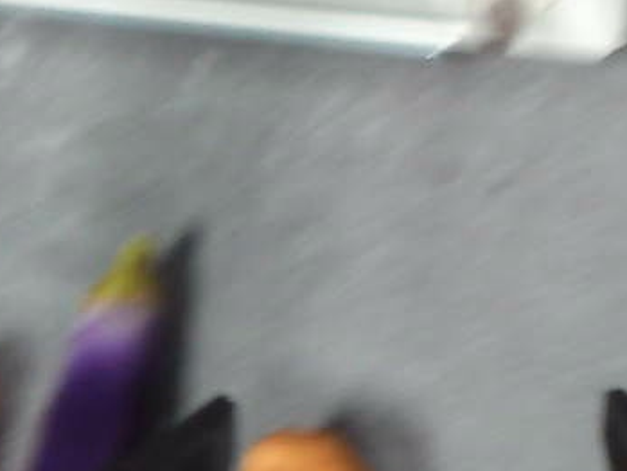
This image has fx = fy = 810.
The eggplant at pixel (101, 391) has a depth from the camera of 35.3 centimetres.
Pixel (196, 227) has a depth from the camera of 38.7 centimetres.
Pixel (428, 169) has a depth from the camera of 34.3 centimetres.
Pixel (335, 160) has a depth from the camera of 36.5 centimetres.
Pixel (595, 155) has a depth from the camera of 31.1 centimetres.
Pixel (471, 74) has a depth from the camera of 34.7 centimetres.
